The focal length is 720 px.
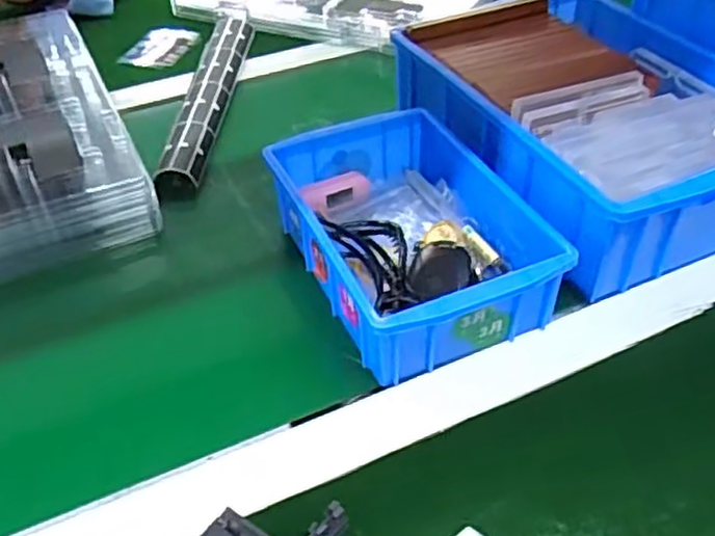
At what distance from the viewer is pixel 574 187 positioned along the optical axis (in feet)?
1.441

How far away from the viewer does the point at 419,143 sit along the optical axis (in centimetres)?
55.7

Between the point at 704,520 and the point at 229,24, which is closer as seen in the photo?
the point at 704,520

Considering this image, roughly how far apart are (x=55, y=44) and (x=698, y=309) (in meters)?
0.608

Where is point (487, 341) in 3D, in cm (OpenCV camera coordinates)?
(8.0, 4.5, 44.3)

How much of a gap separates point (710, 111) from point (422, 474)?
32.9cm

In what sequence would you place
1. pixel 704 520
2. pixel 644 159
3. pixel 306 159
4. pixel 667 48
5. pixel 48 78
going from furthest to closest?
pixel 48 78 > pixel 667 48 > pixel 306 159 > pixel 644 159 > pixel 704 520

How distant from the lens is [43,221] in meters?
0.536

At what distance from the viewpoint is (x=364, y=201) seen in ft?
1.798

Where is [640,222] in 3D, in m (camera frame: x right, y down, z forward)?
(0.173, -0.028, 0.437)

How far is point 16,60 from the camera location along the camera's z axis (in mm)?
661

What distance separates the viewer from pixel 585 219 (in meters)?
0.443

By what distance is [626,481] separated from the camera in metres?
0.374

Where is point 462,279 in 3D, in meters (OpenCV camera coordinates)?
(0.068, 0.008, 0.461)

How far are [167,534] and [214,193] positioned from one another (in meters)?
0.300

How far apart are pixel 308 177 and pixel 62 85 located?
0.862 feet

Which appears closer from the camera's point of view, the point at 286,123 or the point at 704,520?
the point at 704,520

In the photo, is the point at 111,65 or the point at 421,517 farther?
the point at 111,65

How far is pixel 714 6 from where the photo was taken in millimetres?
540

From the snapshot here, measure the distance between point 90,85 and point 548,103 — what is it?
0.389 metres

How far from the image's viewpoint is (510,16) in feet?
2.049

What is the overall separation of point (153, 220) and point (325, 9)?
0.388 meters

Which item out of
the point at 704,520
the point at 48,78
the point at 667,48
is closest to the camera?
the point at 704,520
